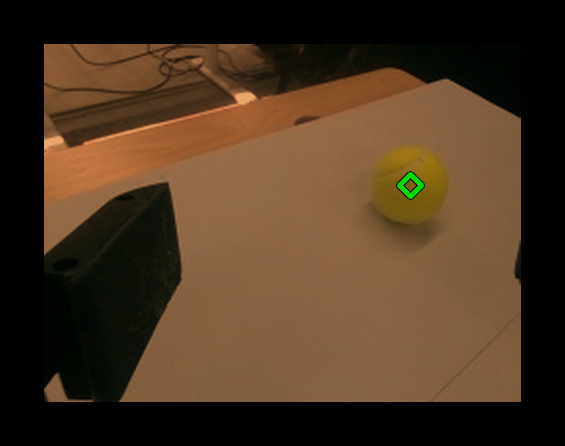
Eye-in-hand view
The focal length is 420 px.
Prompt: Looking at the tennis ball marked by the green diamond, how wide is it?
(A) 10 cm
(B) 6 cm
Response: B

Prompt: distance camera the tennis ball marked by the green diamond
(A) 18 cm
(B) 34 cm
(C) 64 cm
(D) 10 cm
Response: B

